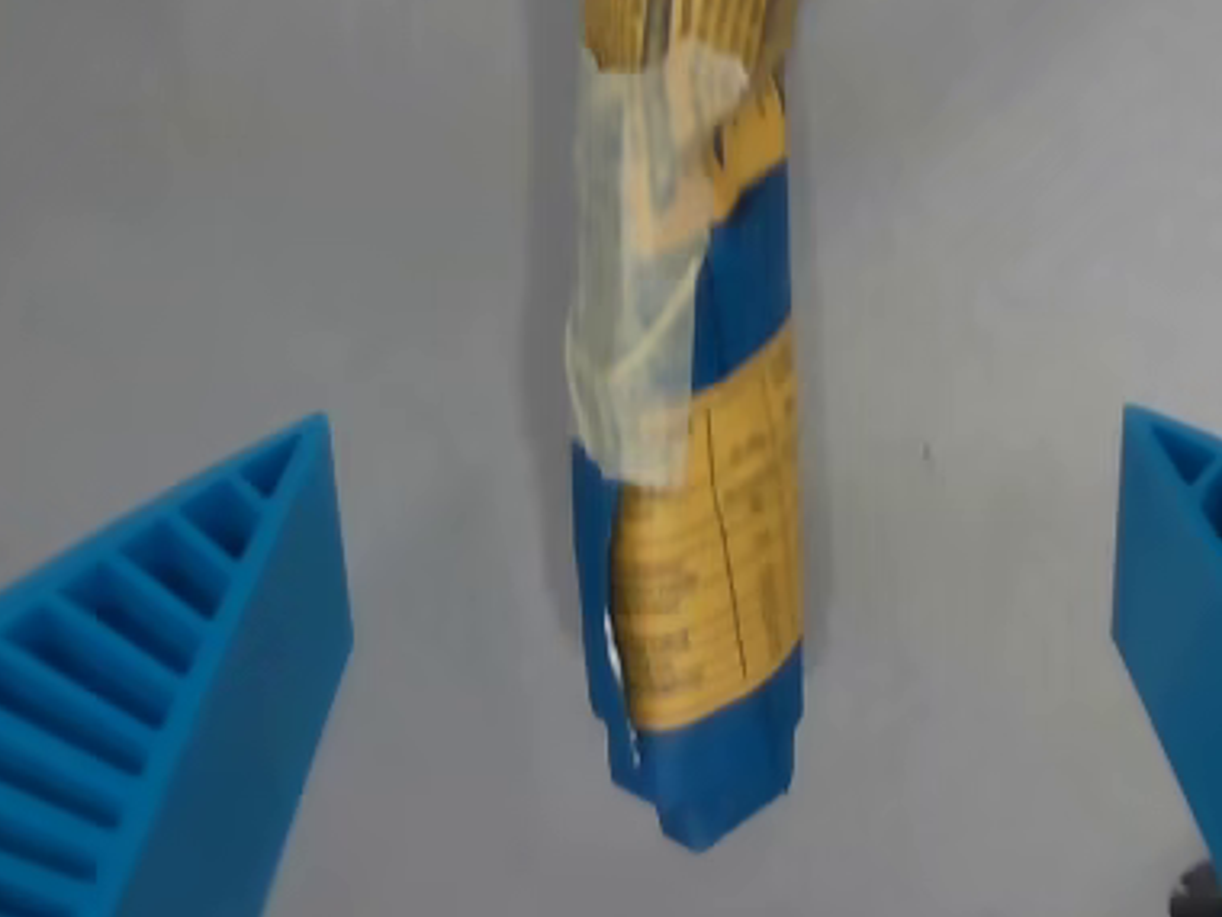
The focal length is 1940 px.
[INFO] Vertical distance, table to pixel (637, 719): 0.036 m.
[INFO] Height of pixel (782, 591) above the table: 0.023 m.
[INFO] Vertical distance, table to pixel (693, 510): 0.035 m.
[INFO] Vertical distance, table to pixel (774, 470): 0.023 m.
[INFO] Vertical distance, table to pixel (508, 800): 0.000 m.
